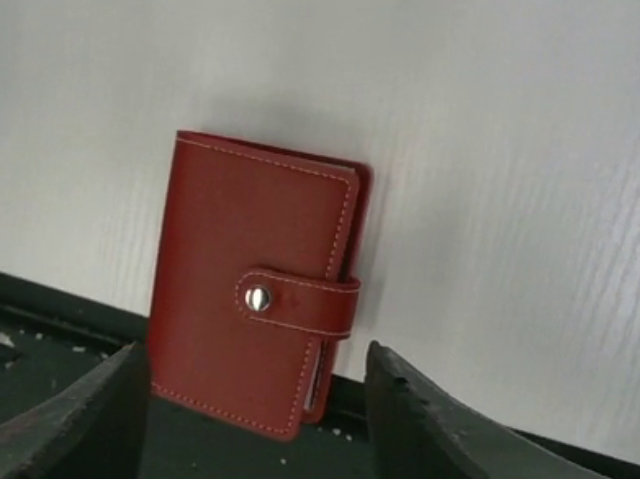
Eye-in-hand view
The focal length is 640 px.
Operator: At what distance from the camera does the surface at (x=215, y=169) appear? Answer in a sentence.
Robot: The depth of the surface at (x=215, y=169) is 23.7 cm.
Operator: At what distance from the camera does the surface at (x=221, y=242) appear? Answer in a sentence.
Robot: The depth of the surface at (x=221, y=242) is 24.0 cm.
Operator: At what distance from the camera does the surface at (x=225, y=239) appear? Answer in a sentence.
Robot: The depth of the surface at (x=225, y=239) is 23.9 cm.
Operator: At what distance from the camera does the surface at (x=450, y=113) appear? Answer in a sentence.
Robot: The depth of the surface at (x=450, y=113) is 22.9 cm.
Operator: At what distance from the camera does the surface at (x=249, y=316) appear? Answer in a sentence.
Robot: The depth of the surface at (x=249, y=316) is 23.6 cm.
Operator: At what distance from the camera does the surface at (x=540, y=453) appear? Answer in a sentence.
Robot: The depth of the surface at (x=540, y=453) is 8.8 cm.
